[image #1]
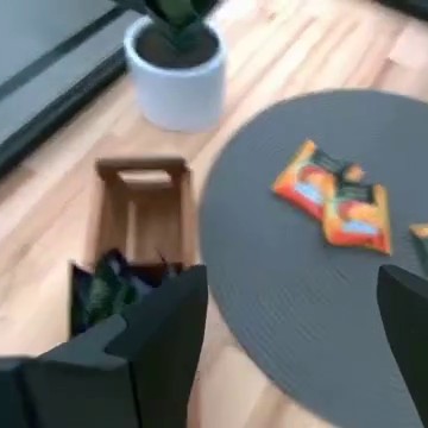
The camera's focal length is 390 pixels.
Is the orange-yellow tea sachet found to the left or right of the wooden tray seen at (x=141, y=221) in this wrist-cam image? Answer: right
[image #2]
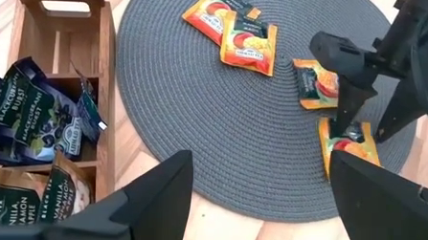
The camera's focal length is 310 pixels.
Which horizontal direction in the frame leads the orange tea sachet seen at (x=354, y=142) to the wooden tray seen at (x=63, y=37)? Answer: left
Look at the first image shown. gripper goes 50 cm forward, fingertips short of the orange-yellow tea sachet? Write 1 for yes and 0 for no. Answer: 0
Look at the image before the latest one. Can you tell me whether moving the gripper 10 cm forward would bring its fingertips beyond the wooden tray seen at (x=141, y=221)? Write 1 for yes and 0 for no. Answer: 0
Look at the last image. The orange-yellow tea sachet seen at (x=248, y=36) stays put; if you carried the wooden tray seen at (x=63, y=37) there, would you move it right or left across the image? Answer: right
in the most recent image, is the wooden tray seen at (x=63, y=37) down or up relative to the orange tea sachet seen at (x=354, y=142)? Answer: up
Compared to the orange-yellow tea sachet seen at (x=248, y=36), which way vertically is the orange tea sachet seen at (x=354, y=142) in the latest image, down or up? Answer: down
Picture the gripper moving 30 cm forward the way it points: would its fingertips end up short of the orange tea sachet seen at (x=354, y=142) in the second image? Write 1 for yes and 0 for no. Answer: 0
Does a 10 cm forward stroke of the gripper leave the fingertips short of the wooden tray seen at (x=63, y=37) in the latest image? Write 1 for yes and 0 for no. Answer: 1
